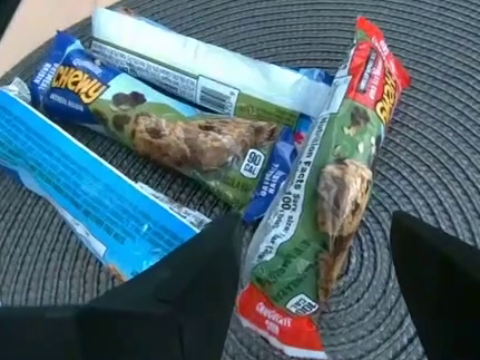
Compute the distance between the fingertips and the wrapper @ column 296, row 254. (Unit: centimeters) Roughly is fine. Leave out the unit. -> 1
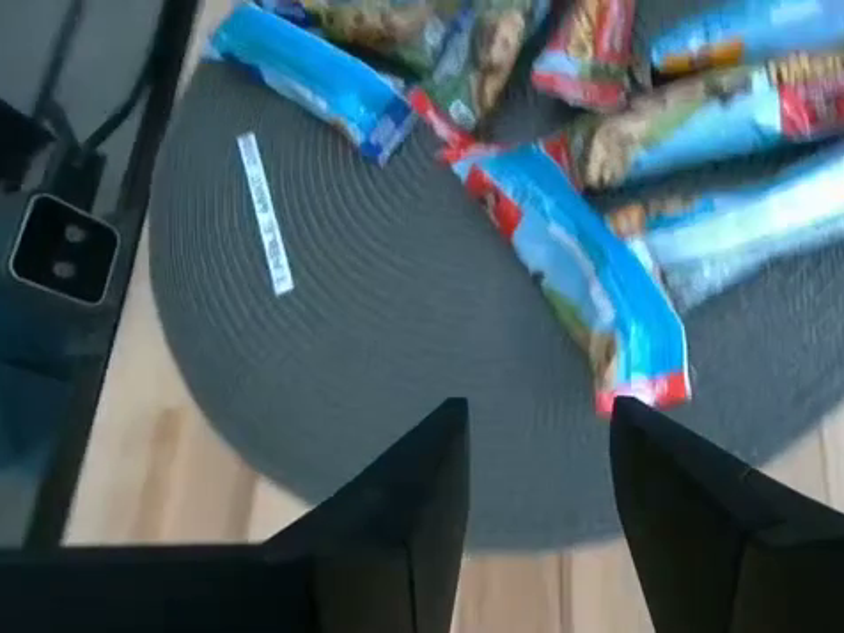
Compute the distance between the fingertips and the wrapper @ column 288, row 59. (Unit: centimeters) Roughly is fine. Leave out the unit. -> 25
